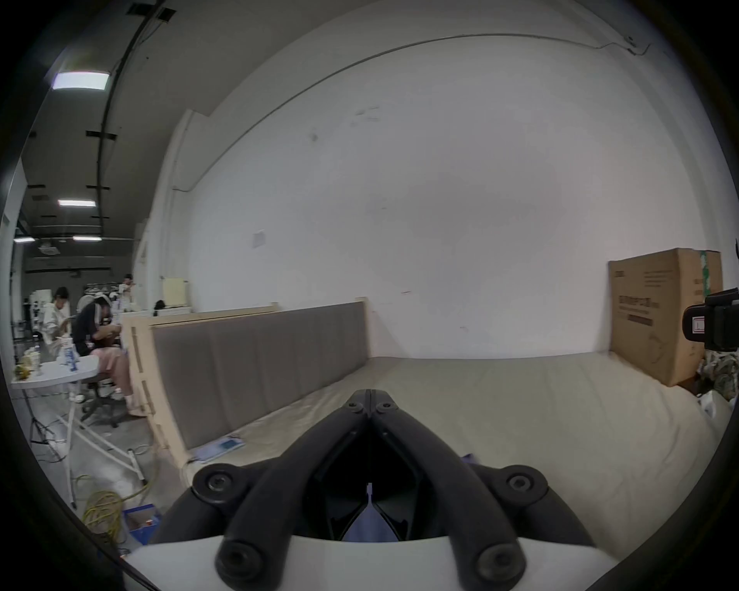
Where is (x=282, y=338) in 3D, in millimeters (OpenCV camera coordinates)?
(-320, 156, 754)

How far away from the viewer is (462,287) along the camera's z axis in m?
1.146

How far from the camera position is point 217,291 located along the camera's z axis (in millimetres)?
2364

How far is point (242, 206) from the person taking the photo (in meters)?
2.057

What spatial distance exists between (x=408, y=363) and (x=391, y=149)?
1.392 meters

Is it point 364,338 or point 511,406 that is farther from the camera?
point 364,338

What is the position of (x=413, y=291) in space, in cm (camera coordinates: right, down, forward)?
(26.1, -2.4, 127.6)

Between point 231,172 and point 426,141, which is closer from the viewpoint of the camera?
point 426,141

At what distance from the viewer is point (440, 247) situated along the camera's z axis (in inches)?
46.95

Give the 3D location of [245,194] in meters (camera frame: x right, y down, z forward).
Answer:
(-1.381, -1.132, 2.035)

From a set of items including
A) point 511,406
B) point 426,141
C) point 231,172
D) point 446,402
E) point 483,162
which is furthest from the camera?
point 231,172

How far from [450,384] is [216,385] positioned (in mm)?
850

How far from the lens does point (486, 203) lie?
3.441ft

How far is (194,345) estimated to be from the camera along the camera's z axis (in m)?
0.467

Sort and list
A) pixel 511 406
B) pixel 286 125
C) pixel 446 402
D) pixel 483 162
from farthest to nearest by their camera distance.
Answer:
pixel 286 125, pixel 483 162, pixel 446 402, pixel 511 406

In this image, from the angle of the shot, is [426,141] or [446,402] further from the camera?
[426,141]

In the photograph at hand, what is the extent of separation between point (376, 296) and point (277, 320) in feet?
2.460

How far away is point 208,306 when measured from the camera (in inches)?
99.62

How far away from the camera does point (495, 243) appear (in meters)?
1.044

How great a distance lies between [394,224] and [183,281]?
3.514 metres

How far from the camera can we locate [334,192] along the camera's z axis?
4.932 ft

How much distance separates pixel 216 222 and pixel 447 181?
110.31 inches

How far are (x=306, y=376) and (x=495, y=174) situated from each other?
56.54 inches
